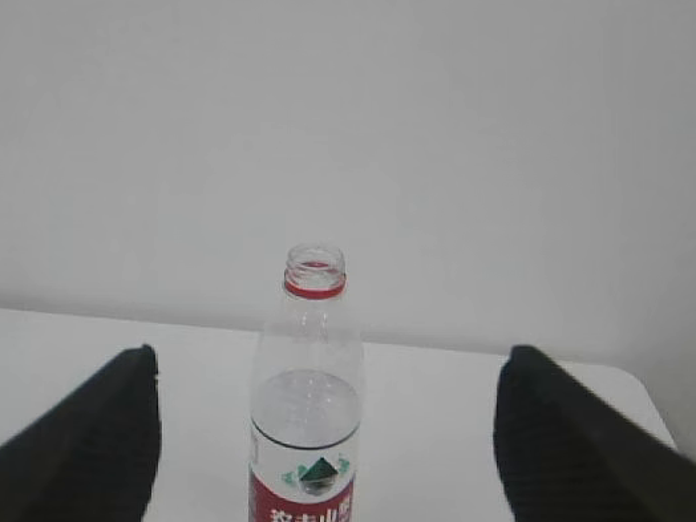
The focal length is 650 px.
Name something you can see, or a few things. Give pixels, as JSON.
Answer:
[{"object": "water bottle", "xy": [306, 437]}]

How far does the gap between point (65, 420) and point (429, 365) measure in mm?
534

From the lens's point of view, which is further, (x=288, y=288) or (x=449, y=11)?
(x=449, y=11)

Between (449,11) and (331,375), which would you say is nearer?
(331,375)

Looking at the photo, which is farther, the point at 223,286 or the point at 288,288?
the point at 223,286

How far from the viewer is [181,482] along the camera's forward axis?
0.470 meters

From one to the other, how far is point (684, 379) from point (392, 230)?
1.063 ft

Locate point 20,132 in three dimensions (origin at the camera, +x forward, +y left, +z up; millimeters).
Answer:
(560, 285, 112)

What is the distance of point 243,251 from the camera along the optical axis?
0.610 meters

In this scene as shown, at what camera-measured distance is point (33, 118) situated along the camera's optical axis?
0.553 metres

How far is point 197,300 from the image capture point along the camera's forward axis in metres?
0.642

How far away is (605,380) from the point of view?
608 millimetres

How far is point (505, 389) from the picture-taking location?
4.58 inches

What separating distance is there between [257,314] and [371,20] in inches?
11.85

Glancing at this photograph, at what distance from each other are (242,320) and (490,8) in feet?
1.202

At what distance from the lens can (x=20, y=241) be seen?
61.8cm

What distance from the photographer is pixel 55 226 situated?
1.993 feet

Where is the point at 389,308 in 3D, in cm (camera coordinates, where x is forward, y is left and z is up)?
(63.2, -4.0, -4.6)
